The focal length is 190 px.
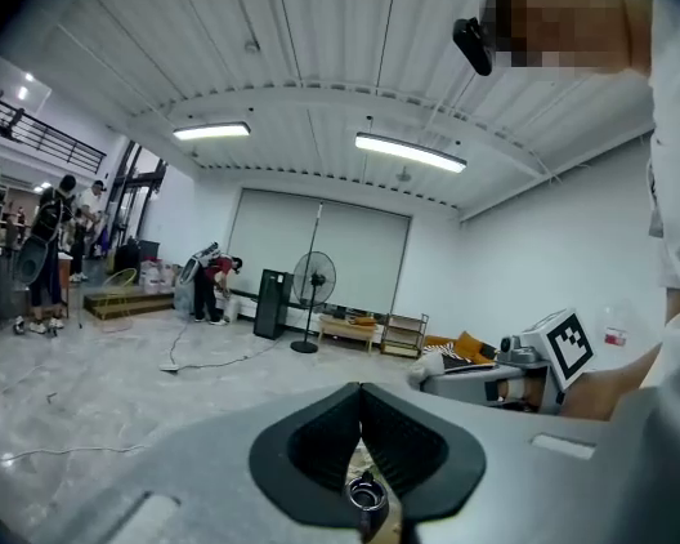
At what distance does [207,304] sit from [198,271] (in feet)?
1.848

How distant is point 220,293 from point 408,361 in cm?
356.9

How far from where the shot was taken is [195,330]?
8.113 feet

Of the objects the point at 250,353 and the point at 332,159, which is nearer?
the point at 250,353

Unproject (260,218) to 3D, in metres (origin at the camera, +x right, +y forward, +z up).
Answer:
(-1.628, 3.864, 1.106)

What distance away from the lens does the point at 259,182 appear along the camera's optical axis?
3719 mm

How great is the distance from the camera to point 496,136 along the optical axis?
146.8cm

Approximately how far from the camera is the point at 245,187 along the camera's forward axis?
380.1 cm

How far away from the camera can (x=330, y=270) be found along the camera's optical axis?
9.314 feet

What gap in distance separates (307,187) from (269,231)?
113.4 centimetres

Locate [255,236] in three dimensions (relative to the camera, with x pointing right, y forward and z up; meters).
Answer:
(-1.722, 3.855, 0.734)

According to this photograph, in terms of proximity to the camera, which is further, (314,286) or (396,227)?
(396,227)

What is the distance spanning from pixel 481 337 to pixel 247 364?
10.006ft

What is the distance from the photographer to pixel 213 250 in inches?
112.46

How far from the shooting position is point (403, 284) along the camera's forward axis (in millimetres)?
3518

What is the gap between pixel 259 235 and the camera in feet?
12.633

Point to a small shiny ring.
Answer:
[366, 494]

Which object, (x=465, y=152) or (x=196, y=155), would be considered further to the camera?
(x=196, y=155)
